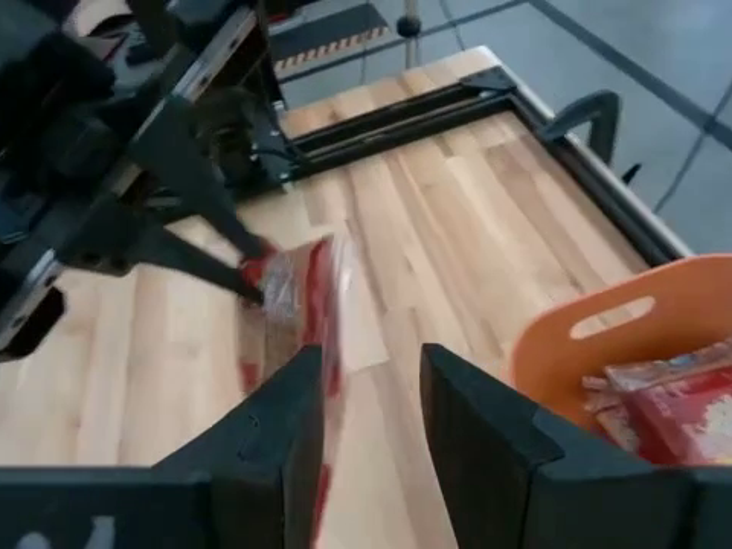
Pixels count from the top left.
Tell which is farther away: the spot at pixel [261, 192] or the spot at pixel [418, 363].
The spot at pixel [261, 192].
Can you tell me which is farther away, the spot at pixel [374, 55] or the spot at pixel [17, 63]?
The spot at pixel [374, 55].
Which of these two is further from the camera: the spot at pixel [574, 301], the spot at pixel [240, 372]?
The spot at pixel [240, 372].
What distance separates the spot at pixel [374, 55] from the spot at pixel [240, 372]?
About 241.3 cm.
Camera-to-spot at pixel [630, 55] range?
About 218.4 cm.
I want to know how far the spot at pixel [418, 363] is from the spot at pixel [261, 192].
About 33.8 cm.
